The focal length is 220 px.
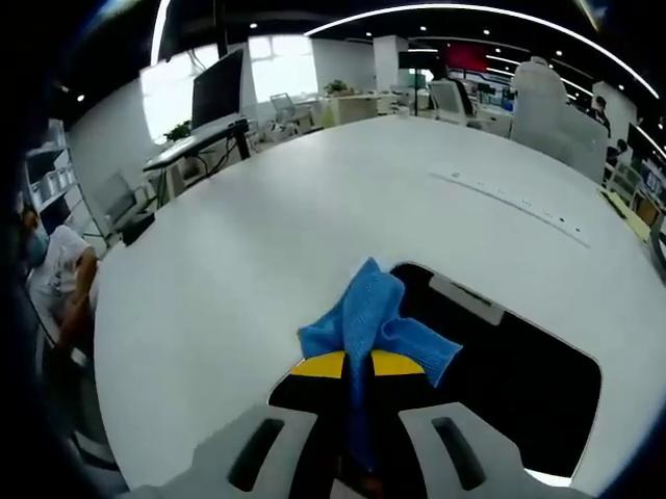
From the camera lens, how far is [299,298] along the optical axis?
171mm

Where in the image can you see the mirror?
(519,384)

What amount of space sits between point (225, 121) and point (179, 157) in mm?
212

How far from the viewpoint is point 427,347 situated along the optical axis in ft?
0.354

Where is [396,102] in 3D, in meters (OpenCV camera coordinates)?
(0.998, -3.090, 3.561)

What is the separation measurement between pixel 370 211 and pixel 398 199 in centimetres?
4.6

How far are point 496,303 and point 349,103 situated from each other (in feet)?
12.467

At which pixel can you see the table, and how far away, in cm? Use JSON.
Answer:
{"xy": [261, 229], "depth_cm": 24.7}

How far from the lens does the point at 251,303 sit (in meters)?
0.170

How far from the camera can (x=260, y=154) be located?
1.714ft

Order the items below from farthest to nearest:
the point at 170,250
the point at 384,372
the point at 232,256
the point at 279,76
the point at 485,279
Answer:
1. the point at 279,76
2. the point at 170,250
3. the point at 232,256
4. the point at 485,279
5. the point at 384,372

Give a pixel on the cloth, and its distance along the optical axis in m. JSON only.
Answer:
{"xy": [373, 318], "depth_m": 0.117}

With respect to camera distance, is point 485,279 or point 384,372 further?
point 485,279

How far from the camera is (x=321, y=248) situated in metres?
0.212

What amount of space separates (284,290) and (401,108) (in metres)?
0.913

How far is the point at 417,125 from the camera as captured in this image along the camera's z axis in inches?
25.62

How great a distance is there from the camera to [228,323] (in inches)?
6.15

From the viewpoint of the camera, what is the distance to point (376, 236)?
0.217 metres

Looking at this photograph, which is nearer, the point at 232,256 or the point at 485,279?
the point at 485,279

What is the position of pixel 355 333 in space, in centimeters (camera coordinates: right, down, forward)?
(0.4, 4.1, 11.1)
